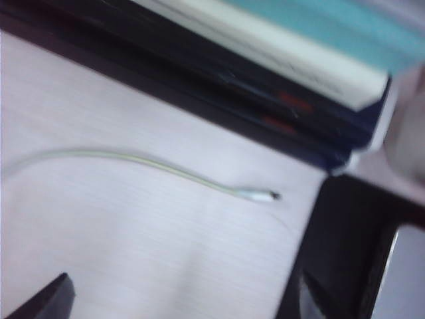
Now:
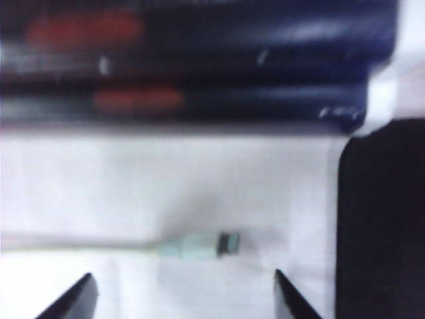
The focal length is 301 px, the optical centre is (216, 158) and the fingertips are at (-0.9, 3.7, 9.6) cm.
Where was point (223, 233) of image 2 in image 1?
[270, 193]
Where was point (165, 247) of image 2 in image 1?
[239, 192]
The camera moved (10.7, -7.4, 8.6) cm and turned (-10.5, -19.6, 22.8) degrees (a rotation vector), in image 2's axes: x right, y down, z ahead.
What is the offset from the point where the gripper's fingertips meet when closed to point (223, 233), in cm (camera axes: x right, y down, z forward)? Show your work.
Same point in image 1: (270, 193)
Lens distortion: small
Corrected for the turn = (270, 193) rotated by (10.5, 19.6, -22.8) degrees = (385, 90)
Disparity in x = 385 − 223 = 162 px
Pixels from centre = 385 − 216 = 169 px
Depth = (focal length × move right − pixels from centre × move ahead) / disparity = (301 × 10.7 − 169 × 8.6) / 162 = (3220.7 − 1453.4) / 162 = 1767.3 / 162 = 10.9 cm
Right of the camera = (x − centre x) × depth / focal length = (223 − 216) × 10.9 / 301 = 0.3 cm
Down from the camera = (y − centre y) × depth / focal length = (233 − 158) × 10.9 / 301 = 2.7 cm
Offset = (right, down, depth) − fingertips = (0.3, 2.7, 10.9) − (-0.9, 3.7, 9.6) = (1.2, -1.0, 1.3) cm
Between the fingers? no
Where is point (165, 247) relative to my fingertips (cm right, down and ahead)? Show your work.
Same point in image 1: (239, 192)
Lens distortion: small
Corrected for the turn = (239, 192) rotated by (10.5, 19.6, -22.8) degrees = (349, 104)
Disparity in x = 349 − 165 = 184 px
Pixels from centre = 349 − 216 = 133 px
Depth = (focal length × move right − pixels from centre × move ahead) / disparity = (301 × 10.7 − 133 × 8.6) / 184 = (3220.7 − 1143.8) / 184 = 2076.9 / 184 = 11.3 cm
Right of the camera = (x − centre x) × depth / focal length = (165 − 216) × 11.3 / 301 = -1.9 cm
Down from the camera = (y − centre y) × depth / focal length = (247 − 158) × 11.3 / 301 = 3.3 cm
Offset = (right, down, depth) − fingertips = (-1.9, 3.3, 11.3) − (-0.9, 3.7, 9.6) = (-1.0, -0.4, 1.7) cm
Between the fingers? no
